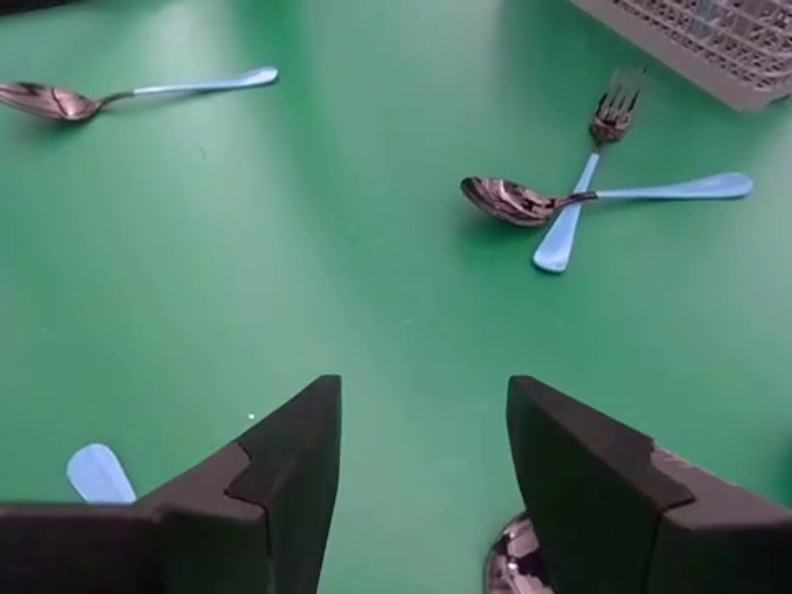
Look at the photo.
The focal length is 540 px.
Figure out the distance from the fingertips to the lone spoon seen at (x=42, y=101). Measure in m. Format: JSON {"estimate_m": 0.383}
Gripper-to-crossed fork seen at (x=609, y=113) alignment offset, please. Measure in m. Format: JSON Count right and up as positive. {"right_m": 0.161, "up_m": 0.048}
Would the hand remain short of the crossed fork seen at (x=609, y=113) following a 0.14 meters forward move along its axis? Format: JSON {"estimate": true}
